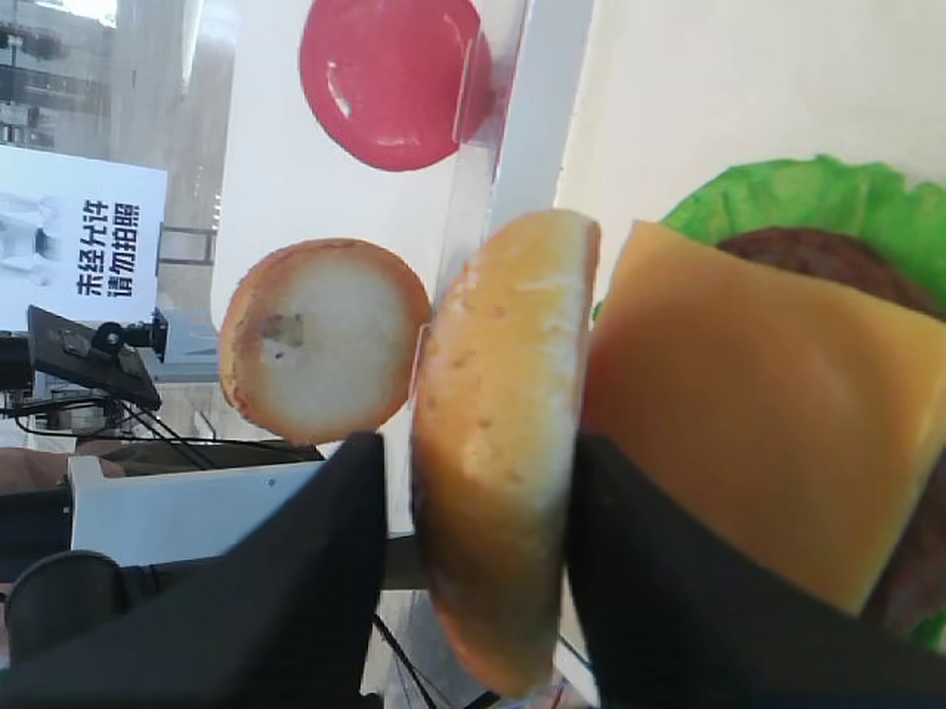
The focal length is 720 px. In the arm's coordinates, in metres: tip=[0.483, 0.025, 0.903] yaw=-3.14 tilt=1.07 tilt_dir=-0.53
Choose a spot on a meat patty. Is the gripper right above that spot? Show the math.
Meat patty: at (908, 594)
Where the gripper would land: (694, 464)
Error right in the image: about 0.034 m
Error up in the image: about -0.022 m
Image right, in the arm's axes = (cos(yaw), sin(yaw)) = (cos(-3.14), sin(-3.14)) = (-1.000, -0.002)
Image up, in the arm's axes = (-sin(yaw), cos(yaw)) = (0.002, -1.000)
Move = error right * image right + error up * image up = 0.034 * (-1.000, -0.002) + (-0.022) * (0.002, -1.000) = (-0.034, 0.022) m
Goal = tip + move = (0.483, 0.025) + (-0.034, 0.022) = (0.449, 0.047) m
Distance to move = sqrt((-0.034)^2 + 0.022^2) = 0.040 m
Lined up (within 0.02 m)? 0.040 >= 0.02, so no
